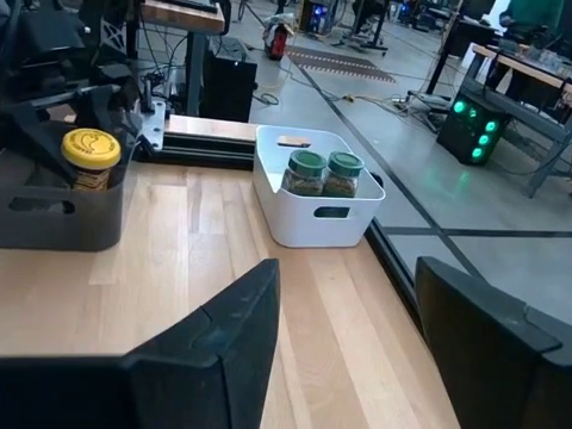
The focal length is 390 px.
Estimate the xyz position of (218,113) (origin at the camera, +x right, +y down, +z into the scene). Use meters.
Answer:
(-0.402, -0.606, 2.365)

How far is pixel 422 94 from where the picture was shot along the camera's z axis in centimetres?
446.4

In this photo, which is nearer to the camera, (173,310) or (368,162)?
(173,310)

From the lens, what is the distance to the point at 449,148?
3.543m

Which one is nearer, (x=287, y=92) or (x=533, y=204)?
(x=533, y=204)

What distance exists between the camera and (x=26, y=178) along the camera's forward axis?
0.408 meters

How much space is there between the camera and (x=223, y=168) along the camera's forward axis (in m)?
0.624

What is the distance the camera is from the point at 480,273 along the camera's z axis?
79.35 inches

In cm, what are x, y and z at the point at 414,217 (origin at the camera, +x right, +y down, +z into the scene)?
(79.5, 1.9, 236.8)

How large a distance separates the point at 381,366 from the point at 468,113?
11.471ft

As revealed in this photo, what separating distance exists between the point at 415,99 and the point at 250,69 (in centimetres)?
283.4

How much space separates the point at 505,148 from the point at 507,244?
1.669 m

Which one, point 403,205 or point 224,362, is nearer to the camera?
point 224,362

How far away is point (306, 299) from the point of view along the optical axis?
1.387 ft

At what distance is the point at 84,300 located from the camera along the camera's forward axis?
0.367m

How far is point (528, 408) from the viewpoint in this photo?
0.058 meters

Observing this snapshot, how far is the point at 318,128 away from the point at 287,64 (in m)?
1.917

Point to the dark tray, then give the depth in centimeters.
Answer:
[39,209], 38.2 centimeters
